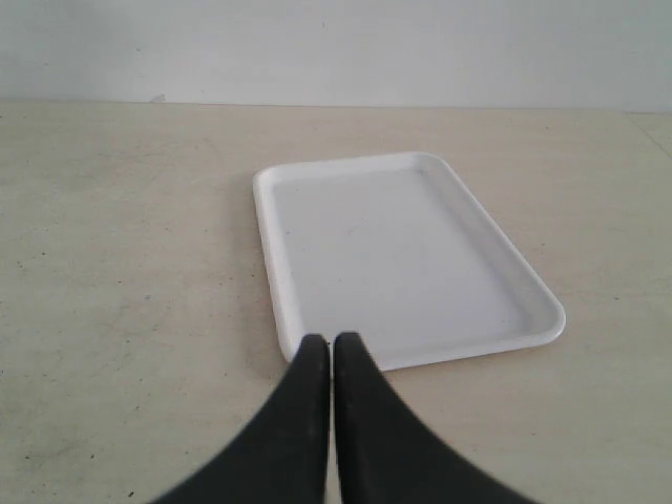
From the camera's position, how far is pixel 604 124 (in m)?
0.650

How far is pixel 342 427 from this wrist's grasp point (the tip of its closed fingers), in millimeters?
34

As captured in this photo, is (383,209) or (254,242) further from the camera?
(383,209)

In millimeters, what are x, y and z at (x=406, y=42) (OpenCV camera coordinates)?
(88, -227, 631)

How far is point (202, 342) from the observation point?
0.348 metres

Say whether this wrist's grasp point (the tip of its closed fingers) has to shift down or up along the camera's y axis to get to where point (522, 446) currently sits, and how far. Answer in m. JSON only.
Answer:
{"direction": "down", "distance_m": 0.089}

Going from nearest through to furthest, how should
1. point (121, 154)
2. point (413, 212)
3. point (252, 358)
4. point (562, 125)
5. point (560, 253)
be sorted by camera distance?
point (252, 358), point (560, 253), point (413, 212), point (121, 154), point (562, 125)

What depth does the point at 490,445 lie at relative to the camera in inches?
11.47

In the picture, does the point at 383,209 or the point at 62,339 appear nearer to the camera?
the point at 62,339

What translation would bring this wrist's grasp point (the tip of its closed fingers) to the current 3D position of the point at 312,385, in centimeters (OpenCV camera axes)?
(-0.3, -0.5, -3.0)

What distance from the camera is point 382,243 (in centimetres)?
44.1

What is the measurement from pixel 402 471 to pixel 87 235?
0.436 meters

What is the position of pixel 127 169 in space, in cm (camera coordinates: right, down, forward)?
(-21.3, -6.2, 53.7)

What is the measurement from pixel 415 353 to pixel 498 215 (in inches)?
7.53

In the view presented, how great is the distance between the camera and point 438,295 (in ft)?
1.277

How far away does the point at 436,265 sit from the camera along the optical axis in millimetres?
419

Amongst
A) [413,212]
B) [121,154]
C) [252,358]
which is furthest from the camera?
[121,154]

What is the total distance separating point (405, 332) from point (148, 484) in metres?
0.181

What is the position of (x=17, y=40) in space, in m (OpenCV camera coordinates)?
(-0.385, -0.230, 0.634)

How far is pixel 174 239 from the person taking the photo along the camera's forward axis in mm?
440

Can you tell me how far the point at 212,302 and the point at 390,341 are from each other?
0.132 metres

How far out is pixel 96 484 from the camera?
0.269 meters

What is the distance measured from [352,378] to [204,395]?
0.811ft

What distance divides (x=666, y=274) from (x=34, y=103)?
0.723 metres

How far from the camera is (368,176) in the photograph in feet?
1.748

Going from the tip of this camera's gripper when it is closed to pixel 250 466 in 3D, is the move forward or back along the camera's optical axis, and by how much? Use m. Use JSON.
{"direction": "back", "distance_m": 0.053}

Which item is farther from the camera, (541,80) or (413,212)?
(541,80)
